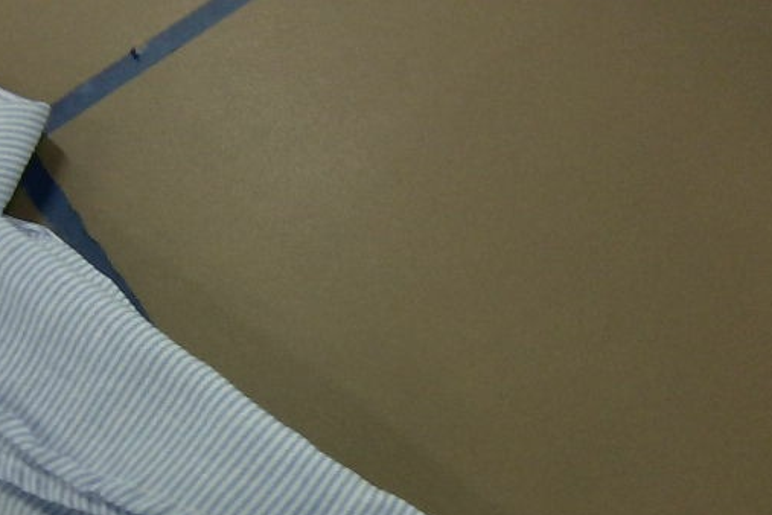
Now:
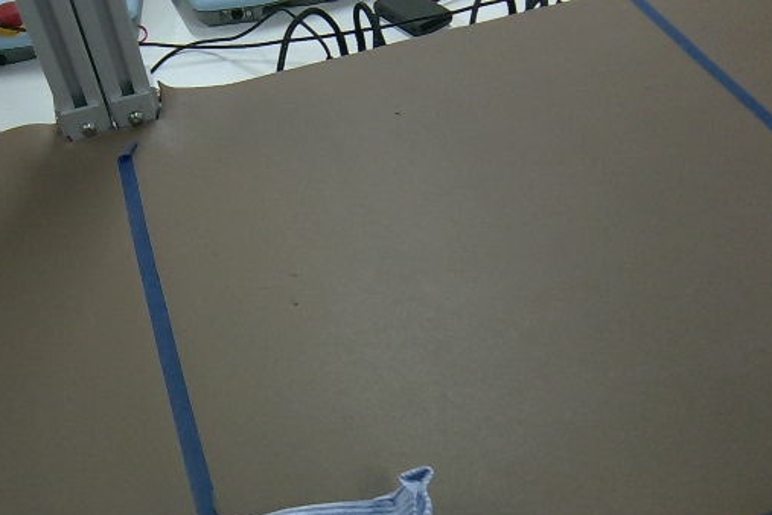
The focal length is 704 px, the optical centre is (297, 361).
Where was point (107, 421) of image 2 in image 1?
out of view
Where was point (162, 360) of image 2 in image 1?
out of view
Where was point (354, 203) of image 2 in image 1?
out of view
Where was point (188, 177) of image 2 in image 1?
out of view
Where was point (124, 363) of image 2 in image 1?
out of view
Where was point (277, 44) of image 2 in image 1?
out of view
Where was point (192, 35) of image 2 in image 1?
out of view
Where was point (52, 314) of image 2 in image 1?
out of view
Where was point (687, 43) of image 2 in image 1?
out of view
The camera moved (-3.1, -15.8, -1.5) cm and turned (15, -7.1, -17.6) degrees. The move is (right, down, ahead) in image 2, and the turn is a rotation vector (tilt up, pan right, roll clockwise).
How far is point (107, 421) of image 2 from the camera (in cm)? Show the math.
Same point in image 1: out of view, so can't triangulate
Estimated depth ≈ 35.4 cm
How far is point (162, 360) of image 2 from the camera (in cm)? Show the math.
Same point in image 1: out of view, so can't triangulate
Estimated depth ≈ 37.3 cm
